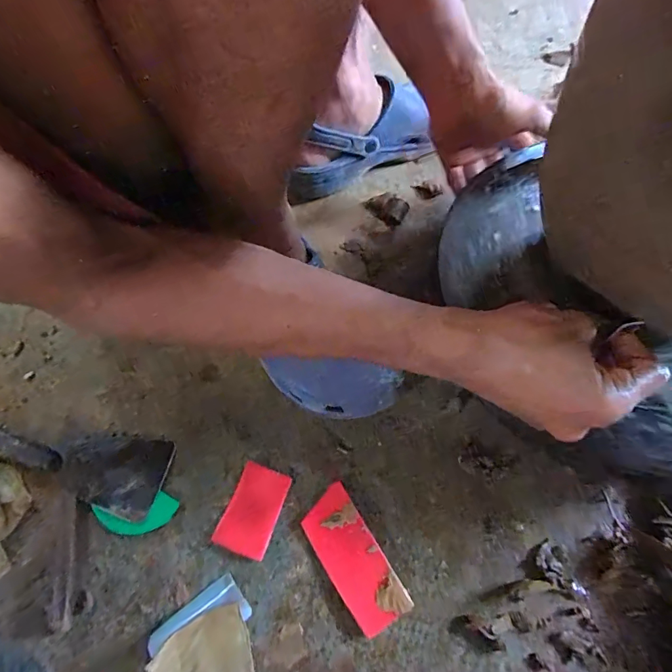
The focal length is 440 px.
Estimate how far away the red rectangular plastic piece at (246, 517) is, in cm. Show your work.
Edges: (270, 468), (235, 554)
Physical size ≈ 8.3 cm
Size in pixels = √((270 − 235)² + (554 − 468)²) = 93 px
Depth = focal length × physical size / size in pixels = 440 × 8.3 / 93 = 39.3 cm
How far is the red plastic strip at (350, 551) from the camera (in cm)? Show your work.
Edges: (317, 502), (392, 624)
Physical size ≈ 12.1 cm
Size in pixels = √((392 − 317)² + (624 − 502)²) = 143 px
Depth = focal length × physical size / size in pixels = 440 × 12.1 / 143 = 37.2 cm
